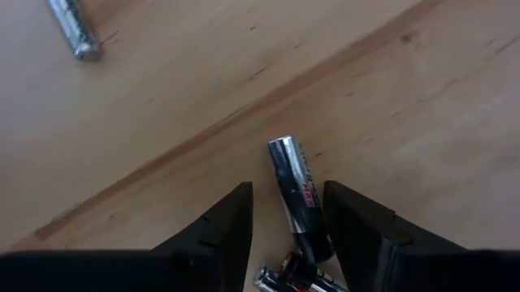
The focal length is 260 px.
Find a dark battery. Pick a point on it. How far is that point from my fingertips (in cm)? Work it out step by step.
Where the fingertips would meet: at (286, 194), depth ≈ 11.0 cm
Dark battery: at (304, 210), depth ≈ 9.9 cm
Ahead = object depth - fingertip depth = 9.9 - 11.0 = -1.1 cm
Right of the fingertips ≈ 0.6 cm
Down from the fingertips ≈ 0.4 cm
Straight-line distance = √(ahead² + right² + down²) = √((-1.1)² + 0.6² + 0.4²) = 1.3 cm
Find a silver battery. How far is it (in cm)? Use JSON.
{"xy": [84, 44], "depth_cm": 10.8}
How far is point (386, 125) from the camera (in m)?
0.102
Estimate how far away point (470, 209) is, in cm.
10.0
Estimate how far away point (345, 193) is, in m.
0.091
